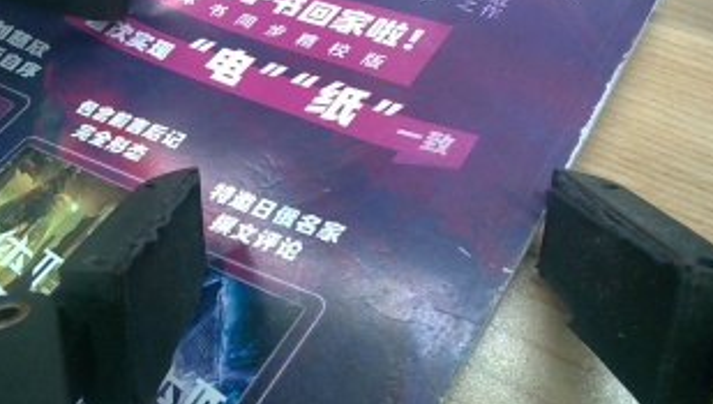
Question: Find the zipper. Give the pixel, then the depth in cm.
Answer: can't see any zipper

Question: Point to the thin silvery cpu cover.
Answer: no thin silvery cpu cover in view

